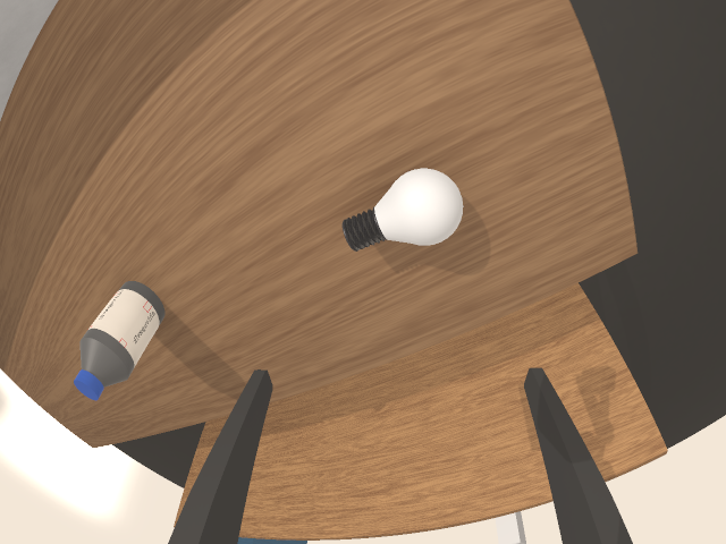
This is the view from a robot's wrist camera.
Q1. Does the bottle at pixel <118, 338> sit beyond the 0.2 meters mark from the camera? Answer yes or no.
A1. Yes

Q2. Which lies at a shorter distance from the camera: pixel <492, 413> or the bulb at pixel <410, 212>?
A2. The bulb at pixel <410, 212>.

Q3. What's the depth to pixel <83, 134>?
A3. Close to 0.241 meters.

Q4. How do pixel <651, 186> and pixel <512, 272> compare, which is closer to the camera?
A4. Going with pixel <512, 272>.

